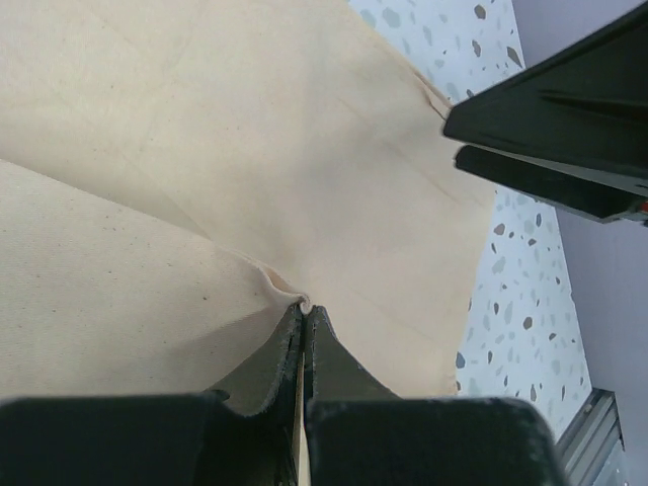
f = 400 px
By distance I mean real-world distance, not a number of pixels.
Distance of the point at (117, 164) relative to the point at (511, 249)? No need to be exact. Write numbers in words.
three hundred seventy millimetres
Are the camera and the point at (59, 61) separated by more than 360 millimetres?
no
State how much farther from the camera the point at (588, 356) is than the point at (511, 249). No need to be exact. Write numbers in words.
one hundred twenty-seven millimetres
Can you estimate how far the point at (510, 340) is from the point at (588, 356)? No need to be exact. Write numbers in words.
two hundred nineteen millimetres
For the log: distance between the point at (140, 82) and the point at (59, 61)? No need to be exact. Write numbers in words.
thirty-five millimetres
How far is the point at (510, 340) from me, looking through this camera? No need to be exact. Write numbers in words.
four hundred eleven millimetres
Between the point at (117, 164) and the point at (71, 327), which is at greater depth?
the point at (117, 164)
